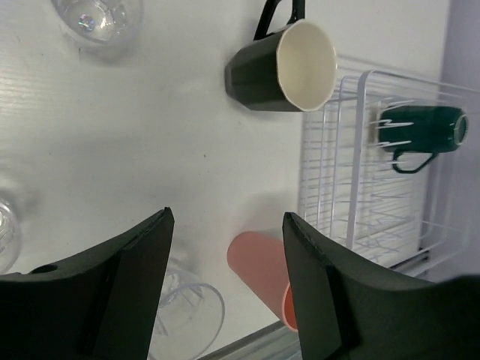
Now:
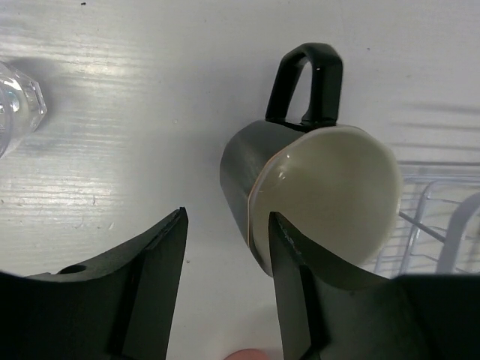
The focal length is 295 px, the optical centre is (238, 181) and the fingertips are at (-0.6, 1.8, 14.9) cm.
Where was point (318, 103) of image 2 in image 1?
[296, 8]
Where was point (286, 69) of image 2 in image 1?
[269, 2]
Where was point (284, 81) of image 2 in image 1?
[267, 10]
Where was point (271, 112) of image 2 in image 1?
[258, 33]
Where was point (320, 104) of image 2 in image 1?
[296, 5]
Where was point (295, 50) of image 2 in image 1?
out of view
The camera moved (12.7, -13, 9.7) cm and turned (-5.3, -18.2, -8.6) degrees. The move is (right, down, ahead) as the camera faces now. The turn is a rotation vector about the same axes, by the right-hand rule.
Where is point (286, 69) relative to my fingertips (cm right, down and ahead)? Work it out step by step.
Same point in image 1: (269, 2)
Lens distortion: small
Without the rotation = (269, 2) rotated by (5.3, 18.2, 8.6) degrees = (411, -45)
Disparity in x = 411 - 286 = 125 px
Pixels from centre = 411 - 238 = 173 px
Depth = (focal length · move right - pixels from centre · move ahead) / disparity = (295 · 12.7 - 173 · 9.7) / 125 = (3746.5 - 1678.1) / 125 = 2068.4 / 125 = 16.5 cm
Right of the camera = (x - centre x) · depth / focal length = (286 - 238) · 16.5 / 295 = 2.7 cm
Down from the camera = (y - centre y) · depth / focal length = (69 - 181) · 16.5 / 295 = -6.3 cm
Offset = (right, down, depth) - fingertips = (2.7, -6.3, 16.5) - (-0.6, 1.8, 14.9) = (3.3, -8.1, 1.6) cm
Is that point where the fingertips would close? no
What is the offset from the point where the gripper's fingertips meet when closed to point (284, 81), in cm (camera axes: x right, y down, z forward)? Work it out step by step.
Same point in image 1: (267, 10)
Lens distortion: small
Without the rotation = (267, 10) rotated by (5.3, 18.2, 8.6) degrees = (407, -35)
Disparity in x = 407 - 284 = 123 px
Pixels from centre = 407 - 238 = 169 px
Depth = (focal length · move right - pixels from centre · move ahead) / disparity = (295 · 12.7 - 169 · 9.7) / 123 = (3746.5 - 1639.3) / 123 = 2107.2 / 123 = 17.1 cm
Right of the camera = (x - centre x) · depth / focal length = (284 - 238) · 17.1 / 295 = 2.7 cm
Down from the camera = (y - centre y) · depth / focal length = (81 - 181) · 17.1 / 295 = -5.8 cm
Offset = (right, down, depth) - fingertips = (2.7, -5.8, 17.1) - (-0.6, 1.8, 14.9) = (3.3, -7.6, 2.2) cm
Is that point where the fingertips would close? no
